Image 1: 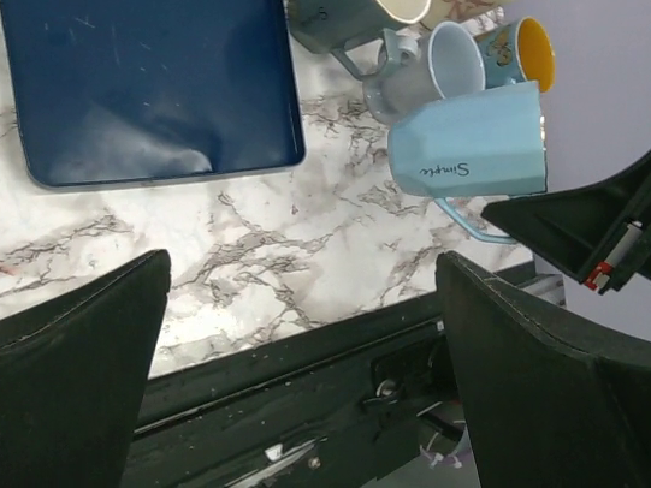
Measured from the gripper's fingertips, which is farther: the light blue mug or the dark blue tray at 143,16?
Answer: dark blue tray
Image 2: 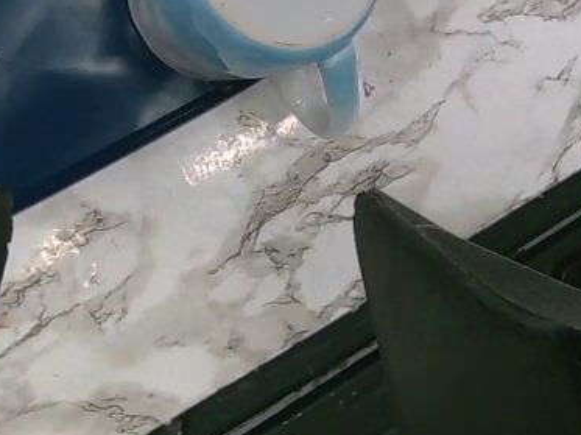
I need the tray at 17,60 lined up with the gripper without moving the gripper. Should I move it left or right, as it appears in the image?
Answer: right
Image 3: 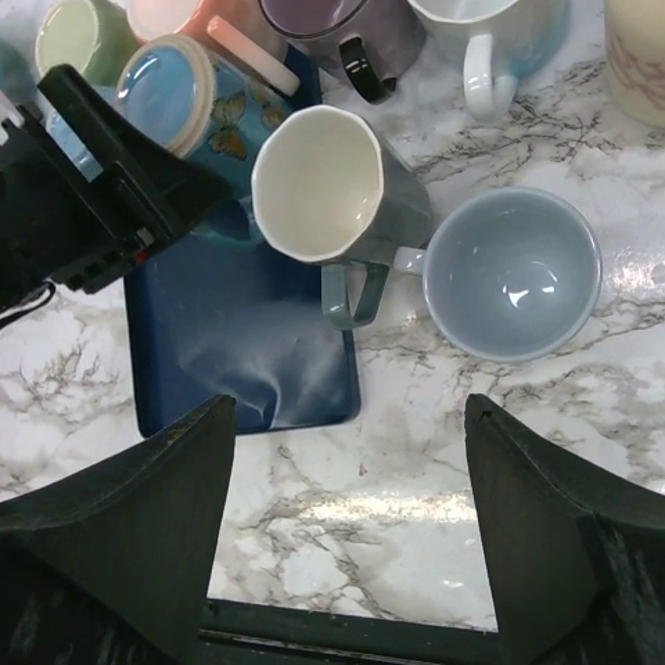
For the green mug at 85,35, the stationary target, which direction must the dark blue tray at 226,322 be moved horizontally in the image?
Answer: left
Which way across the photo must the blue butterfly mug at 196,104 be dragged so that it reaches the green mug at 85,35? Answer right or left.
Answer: left
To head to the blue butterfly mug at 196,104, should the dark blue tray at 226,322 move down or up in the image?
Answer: up
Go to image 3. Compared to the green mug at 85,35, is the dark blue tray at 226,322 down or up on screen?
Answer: down
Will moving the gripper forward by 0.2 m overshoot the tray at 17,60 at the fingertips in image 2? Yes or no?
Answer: yes
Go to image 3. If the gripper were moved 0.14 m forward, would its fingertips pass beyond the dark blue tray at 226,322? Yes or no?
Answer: no
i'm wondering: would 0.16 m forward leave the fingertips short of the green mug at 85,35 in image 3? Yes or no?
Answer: yes
